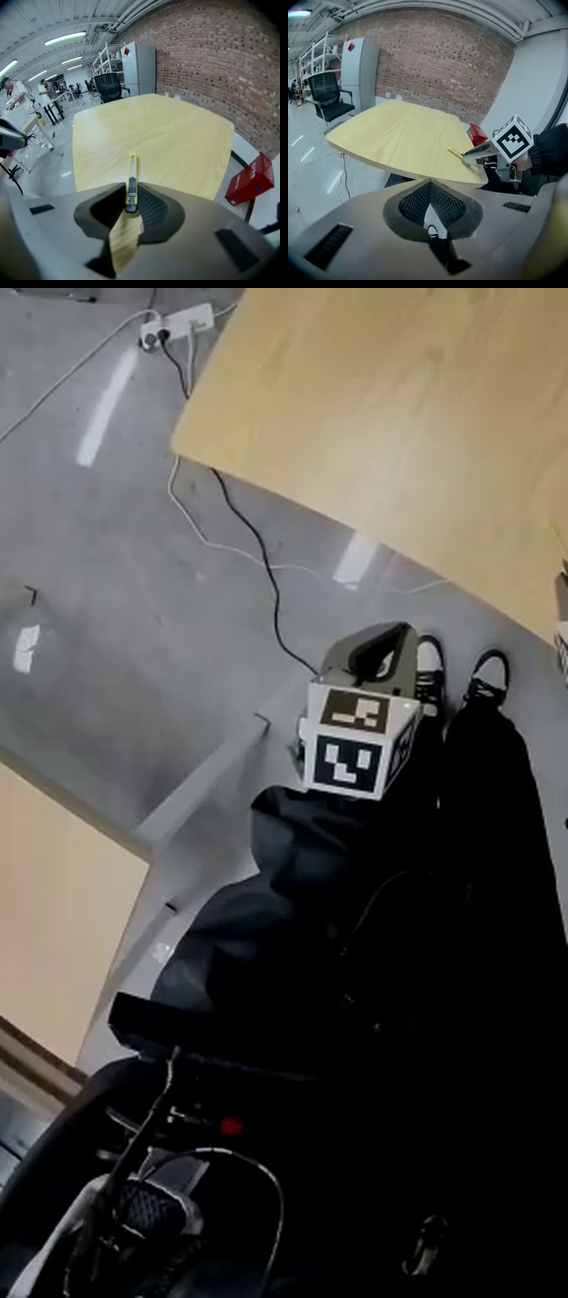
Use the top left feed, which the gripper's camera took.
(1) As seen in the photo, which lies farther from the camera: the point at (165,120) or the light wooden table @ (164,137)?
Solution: point at (165,120)
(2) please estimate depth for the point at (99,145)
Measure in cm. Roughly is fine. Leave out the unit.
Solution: 18
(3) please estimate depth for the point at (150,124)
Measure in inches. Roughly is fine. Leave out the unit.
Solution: 10
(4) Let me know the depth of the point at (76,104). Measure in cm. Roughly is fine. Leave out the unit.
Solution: 311
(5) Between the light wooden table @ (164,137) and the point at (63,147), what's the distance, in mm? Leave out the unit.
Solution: 1717
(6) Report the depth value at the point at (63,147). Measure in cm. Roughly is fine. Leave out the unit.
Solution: 113
